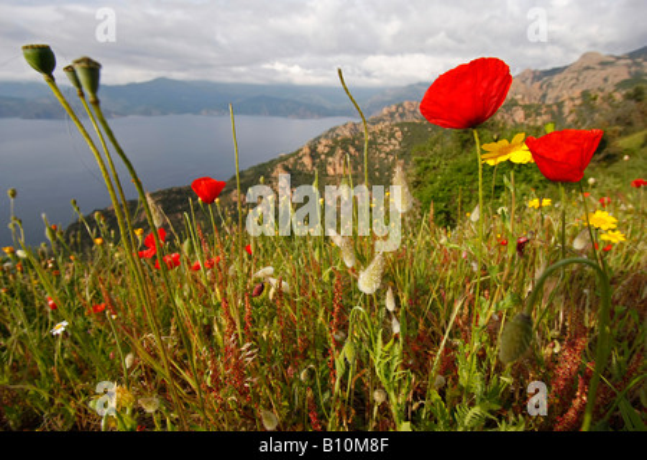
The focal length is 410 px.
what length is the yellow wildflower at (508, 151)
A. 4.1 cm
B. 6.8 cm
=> A.
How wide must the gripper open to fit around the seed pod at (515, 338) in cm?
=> 1.3 cm.
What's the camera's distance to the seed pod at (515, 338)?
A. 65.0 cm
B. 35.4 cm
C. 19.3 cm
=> C.
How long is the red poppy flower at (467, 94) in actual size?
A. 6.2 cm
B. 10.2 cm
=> A.
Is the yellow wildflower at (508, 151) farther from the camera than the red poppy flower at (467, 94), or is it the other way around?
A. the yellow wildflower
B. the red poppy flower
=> A.
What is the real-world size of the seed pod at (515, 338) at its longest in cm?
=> 2.5 cm.
